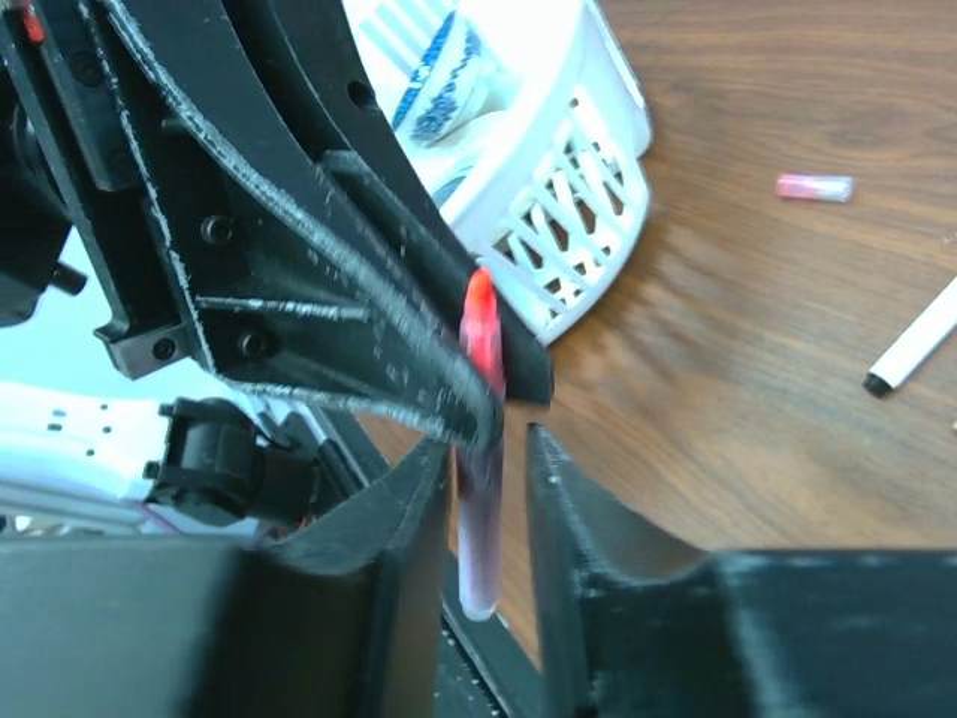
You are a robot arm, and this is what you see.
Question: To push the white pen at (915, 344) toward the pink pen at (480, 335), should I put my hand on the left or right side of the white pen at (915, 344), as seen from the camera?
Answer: right

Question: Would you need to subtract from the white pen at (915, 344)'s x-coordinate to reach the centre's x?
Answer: yes

